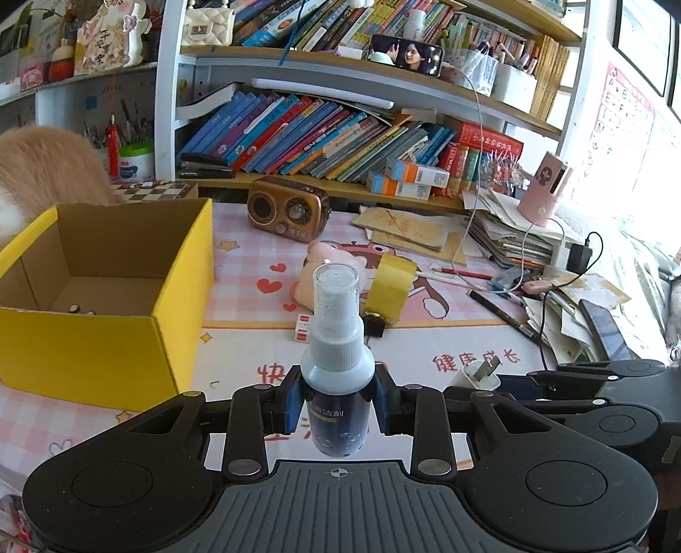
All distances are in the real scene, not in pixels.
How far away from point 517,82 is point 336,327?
2.484 feet

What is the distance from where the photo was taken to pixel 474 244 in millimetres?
653

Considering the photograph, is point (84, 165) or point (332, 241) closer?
point (84, 165)

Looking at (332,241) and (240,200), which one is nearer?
(332,241)

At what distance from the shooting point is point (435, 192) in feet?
2.570

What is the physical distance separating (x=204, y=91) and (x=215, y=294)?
659 millimetres

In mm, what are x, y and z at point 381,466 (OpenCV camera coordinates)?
(9, 39, 59)

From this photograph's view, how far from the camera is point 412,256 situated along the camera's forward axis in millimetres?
572

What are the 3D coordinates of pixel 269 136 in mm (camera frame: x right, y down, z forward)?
(-157, -312, 661)

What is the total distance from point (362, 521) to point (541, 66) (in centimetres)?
95.0

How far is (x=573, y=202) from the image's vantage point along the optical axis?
1.104m

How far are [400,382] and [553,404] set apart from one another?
0.685 ft

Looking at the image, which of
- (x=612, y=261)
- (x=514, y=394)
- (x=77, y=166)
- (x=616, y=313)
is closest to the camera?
(x=514, y=394)

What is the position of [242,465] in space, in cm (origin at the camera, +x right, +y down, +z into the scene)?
(-2.1, 4.0, 5.8)

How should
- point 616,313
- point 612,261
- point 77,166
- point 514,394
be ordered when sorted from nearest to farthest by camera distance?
point 514,394 → point 77,166 → point 616,313 → point 612,261

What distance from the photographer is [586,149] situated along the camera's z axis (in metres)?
0.968

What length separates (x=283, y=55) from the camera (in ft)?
1.626

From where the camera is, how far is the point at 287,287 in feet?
1.407

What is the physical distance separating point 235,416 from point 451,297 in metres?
0.448

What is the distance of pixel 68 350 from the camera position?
177mm

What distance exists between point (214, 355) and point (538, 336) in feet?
1.424

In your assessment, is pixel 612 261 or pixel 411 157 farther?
pixel 612 261

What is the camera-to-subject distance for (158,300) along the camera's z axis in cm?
19.2
